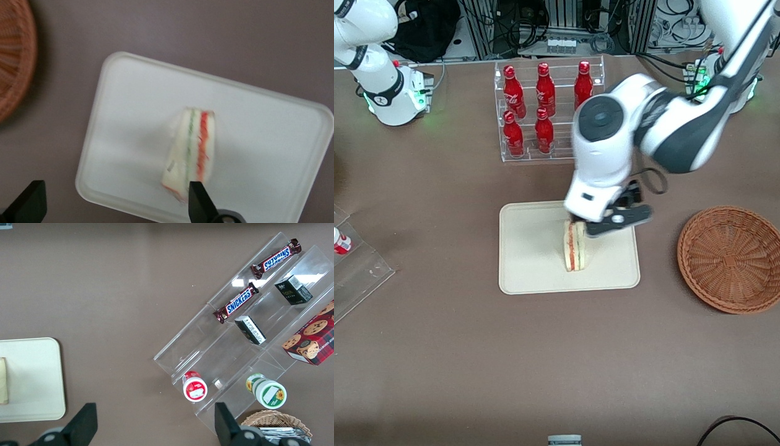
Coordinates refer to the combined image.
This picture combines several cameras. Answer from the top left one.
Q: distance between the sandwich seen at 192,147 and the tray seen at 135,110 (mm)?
around 114 mm
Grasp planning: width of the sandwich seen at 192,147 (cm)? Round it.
around 7 cm
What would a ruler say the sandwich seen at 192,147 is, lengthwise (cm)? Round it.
around 16 cm
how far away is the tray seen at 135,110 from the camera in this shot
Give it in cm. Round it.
around 41 cm
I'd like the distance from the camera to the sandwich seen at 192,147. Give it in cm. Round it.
around 41 cm
